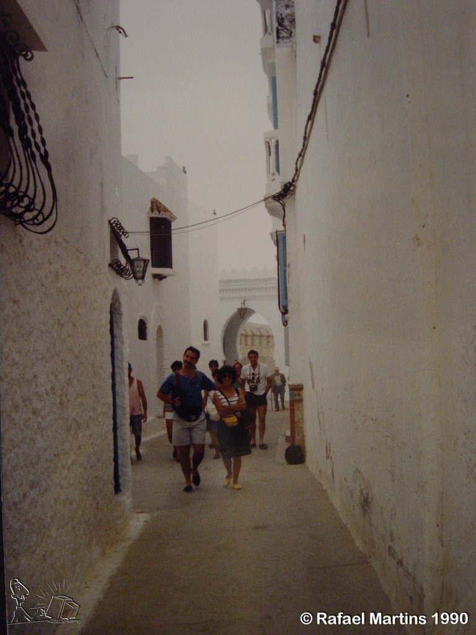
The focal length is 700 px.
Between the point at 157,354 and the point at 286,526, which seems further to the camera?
the point at 157,354

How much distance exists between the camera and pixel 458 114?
283cm

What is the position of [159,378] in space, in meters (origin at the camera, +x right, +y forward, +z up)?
(-2.17, 19.45, -1.69)

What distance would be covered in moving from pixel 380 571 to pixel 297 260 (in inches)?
297

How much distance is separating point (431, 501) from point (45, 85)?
313cm

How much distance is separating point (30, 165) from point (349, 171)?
2543 mm

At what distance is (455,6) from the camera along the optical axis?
276 cm

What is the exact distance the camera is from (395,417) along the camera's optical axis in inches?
156

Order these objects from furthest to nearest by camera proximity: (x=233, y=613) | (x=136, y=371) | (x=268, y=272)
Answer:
(x=268, y=272) → (x=136, y=371) → (x=233, y=613)

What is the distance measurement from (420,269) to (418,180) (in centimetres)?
42

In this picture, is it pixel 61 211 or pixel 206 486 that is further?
pixel 206 486

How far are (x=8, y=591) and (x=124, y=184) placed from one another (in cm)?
1481

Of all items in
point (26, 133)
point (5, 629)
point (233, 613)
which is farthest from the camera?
point (233, 613)

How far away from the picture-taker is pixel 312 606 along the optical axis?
4.31 meters

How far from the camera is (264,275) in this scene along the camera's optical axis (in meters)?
30.6

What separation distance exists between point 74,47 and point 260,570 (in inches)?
159

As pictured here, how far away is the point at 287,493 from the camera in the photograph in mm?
7930

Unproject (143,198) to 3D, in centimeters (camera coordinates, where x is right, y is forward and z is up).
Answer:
(-252, 1872, 318)

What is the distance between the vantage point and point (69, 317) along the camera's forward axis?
15.2 ft

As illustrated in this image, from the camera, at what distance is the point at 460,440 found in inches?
115

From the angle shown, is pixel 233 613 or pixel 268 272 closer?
pixel 233 613

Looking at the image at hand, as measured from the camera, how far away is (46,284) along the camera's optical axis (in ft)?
13.1

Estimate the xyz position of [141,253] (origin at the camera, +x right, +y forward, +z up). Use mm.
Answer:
(-2484, 18094, 1637)
